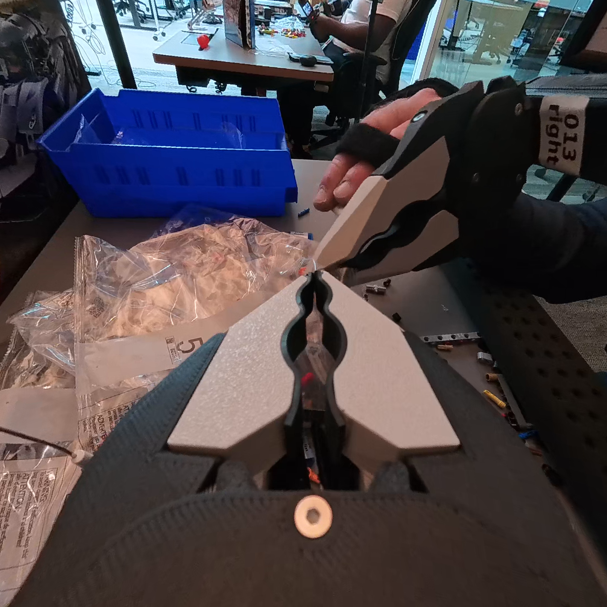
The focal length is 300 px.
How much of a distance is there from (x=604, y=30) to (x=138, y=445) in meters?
0.80

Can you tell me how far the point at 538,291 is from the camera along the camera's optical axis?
1.240ft

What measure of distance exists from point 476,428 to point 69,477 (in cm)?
26.1

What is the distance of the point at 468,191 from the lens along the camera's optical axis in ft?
0.57

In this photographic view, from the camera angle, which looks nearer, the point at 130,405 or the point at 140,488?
the point at 140,488

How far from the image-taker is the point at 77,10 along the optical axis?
3.27 metres

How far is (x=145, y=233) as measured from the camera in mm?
417

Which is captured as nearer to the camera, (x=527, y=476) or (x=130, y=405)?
(x=527, y=476)

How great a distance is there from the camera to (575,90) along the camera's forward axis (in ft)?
0.48

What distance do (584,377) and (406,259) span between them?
259mm

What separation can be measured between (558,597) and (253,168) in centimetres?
42.7

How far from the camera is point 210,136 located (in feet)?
1.77

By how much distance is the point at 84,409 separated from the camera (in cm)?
20.7

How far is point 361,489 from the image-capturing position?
0.23 metres

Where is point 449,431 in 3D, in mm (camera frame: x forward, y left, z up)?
(65, -32, -28)

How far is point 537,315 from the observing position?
33.7 centimetres

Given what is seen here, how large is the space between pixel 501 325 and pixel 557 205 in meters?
0.15

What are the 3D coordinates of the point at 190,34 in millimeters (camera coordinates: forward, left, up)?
(1596, 570, 1377)

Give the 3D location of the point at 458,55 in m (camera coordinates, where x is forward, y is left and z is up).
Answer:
(3.436, -1.796, 2.857)
